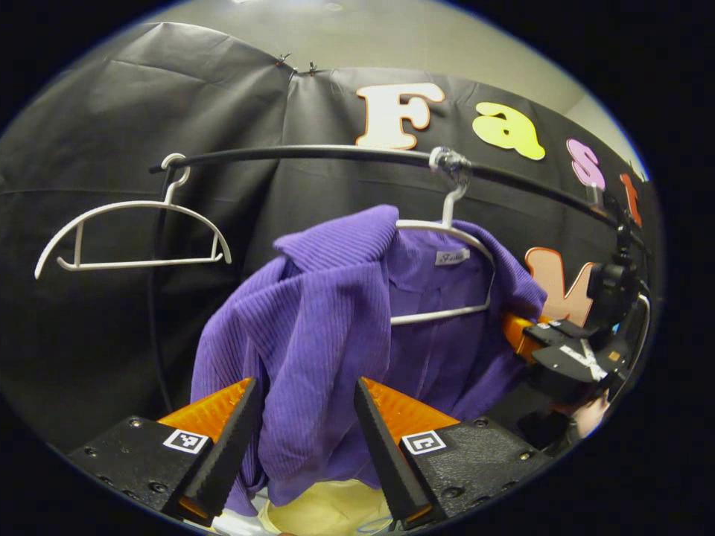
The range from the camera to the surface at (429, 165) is 20.6 centimeters.
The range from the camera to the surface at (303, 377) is 10.9 centimeters.
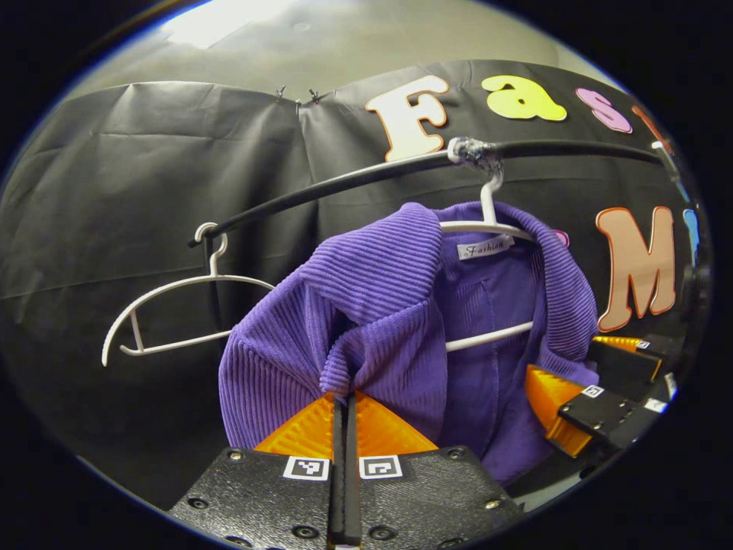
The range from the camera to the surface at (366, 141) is 65.1 centimeters.
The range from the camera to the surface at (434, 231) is 13.9 centimeters.
